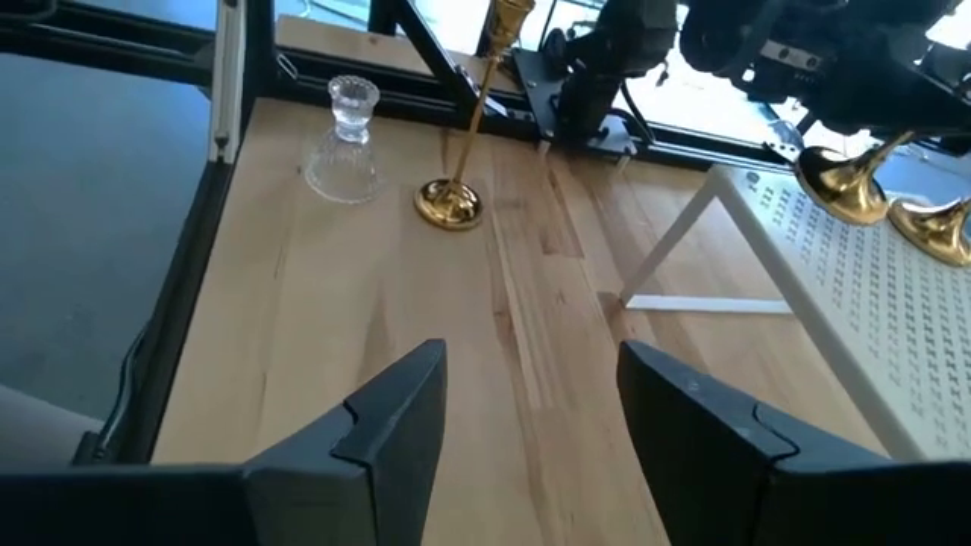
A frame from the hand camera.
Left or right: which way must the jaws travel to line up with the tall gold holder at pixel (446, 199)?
left
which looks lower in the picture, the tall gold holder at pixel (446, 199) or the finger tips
the finger tips
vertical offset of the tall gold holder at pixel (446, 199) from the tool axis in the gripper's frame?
39 millimetres down
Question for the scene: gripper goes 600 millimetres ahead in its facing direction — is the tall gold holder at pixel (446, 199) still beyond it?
nope
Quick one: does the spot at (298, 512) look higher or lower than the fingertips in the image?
lower
